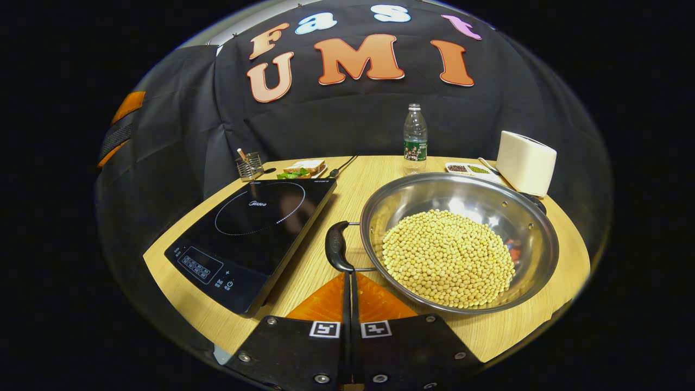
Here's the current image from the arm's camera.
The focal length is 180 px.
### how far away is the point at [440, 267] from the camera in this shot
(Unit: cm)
16.2 centimetres

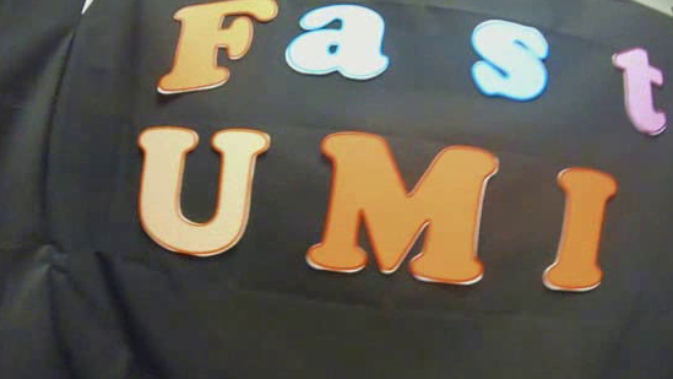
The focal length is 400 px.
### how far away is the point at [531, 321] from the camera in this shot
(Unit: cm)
74.9 centimetres

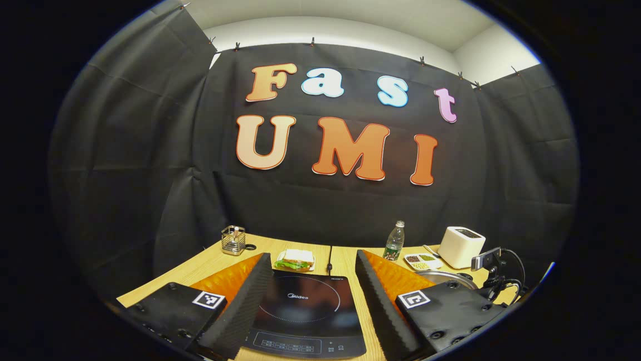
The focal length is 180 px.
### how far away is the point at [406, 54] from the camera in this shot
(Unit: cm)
84.3 centimetres

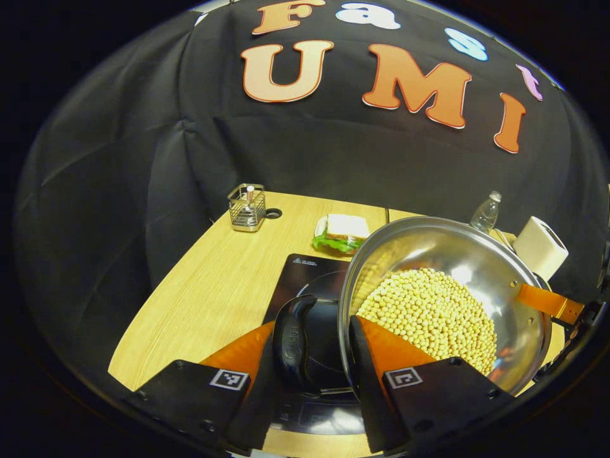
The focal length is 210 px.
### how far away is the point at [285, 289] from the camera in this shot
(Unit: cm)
31.1 centimetres

